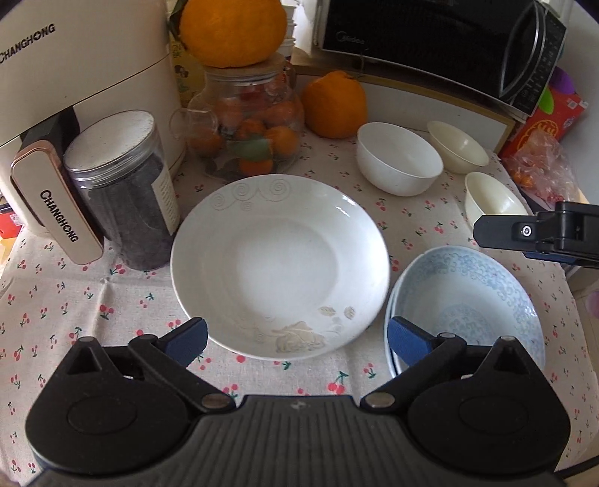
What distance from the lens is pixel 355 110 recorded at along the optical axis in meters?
0.33

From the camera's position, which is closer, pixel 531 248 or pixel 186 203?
pixel 531 248

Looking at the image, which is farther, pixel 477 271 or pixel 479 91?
pixel 479 91

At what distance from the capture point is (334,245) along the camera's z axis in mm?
250

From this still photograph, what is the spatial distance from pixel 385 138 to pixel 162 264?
0.30 m

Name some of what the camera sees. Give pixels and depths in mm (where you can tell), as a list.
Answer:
- cream air fryer (75, 94)
- microwave (442, 41): 276 mm
- white deep plate (281, 262): 239 mm
- white bowl (399, 163)
- dark-filled jar (124, 191): 153 mm

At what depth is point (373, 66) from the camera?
1.279 feet

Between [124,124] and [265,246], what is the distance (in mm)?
157

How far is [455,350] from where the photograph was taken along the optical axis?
3.11 inches

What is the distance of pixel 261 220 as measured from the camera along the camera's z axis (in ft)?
0.86

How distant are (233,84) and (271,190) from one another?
11.1cm

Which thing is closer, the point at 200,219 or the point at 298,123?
the point at 200,219

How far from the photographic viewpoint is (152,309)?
204 mm

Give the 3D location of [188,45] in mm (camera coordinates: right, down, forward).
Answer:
(-92, -178, 174)

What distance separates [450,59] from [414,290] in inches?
14.30

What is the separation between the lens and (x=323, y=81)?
31.4cm

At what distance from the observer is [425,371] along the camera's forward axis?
2.77 inches

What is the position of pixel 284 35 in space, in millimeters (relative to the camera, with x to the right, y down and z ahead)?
(-12, -197, 193)
